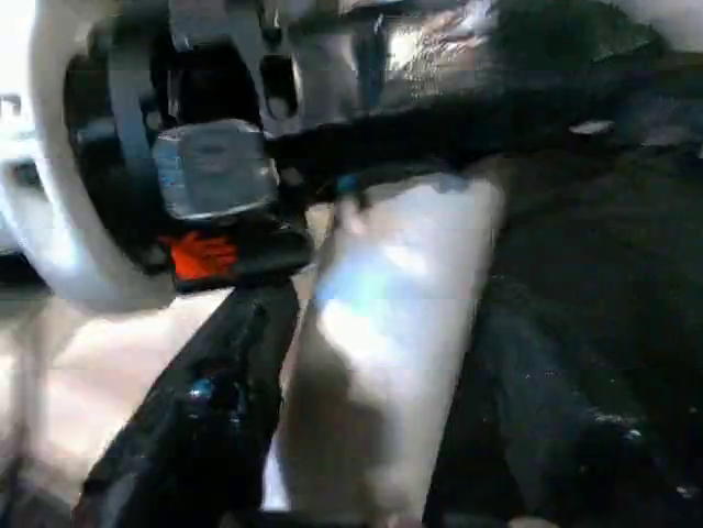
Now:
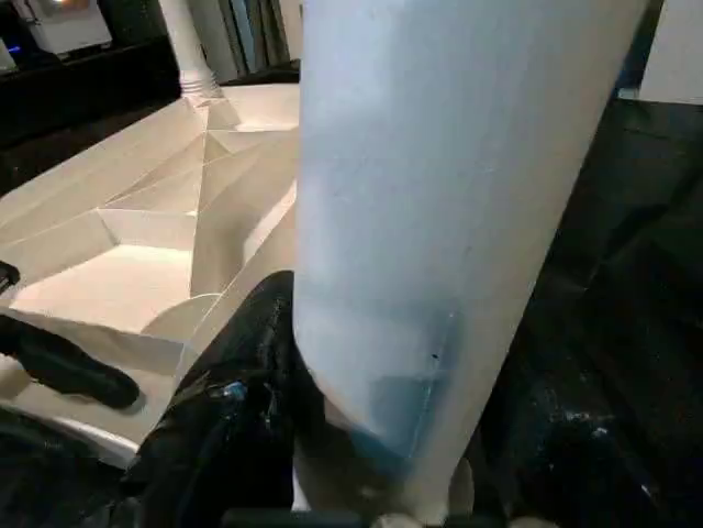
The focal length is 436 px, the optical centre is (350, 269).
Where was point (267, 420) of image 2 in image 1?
on the gripper
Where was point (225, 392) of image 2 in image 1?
on the gripper
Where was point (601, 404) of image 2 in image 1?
on the gripper
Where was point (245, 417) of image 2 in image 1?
on the gripper
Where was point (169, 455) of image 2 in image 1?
on the gripper
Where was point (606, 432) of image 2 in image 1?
on the gripper
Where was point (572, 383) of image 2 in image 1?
on the gripper
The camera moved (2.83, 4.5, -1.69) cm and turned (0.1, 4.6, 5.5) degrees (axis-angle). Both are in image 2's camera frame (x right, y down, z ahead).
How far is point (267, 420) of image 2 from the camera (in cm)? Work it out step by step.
Match in image 1: it moves with the camera, so can't triangulate
Estimated depth ≈ 6.9 cm
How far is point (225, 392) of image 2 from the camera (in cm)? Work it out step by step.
Match in image 1: it moves with the camera, so can't triangulate
Estimated depth ≈ 6.5 cm
